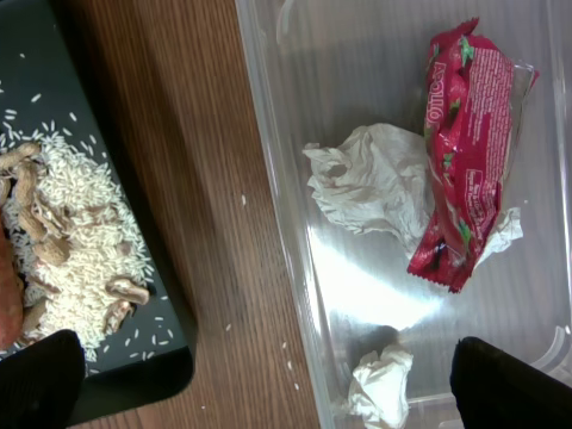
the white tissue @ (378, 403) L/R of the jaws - right
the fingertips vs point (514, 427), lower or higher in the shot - higher
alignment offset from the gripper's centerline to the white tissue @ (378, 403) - right: 6.8 centimeters, down: 13.8 centimeters
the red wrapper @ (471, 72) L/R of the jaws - right
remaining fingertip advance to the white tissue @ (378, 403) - 9.3 centimeters
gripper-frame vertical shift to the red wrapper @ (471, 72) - up: 5.2 centimeters
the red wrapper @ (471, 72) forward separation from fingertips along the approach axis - 13.6 centimeters
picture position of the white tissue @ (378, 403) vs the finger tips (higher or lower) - lower
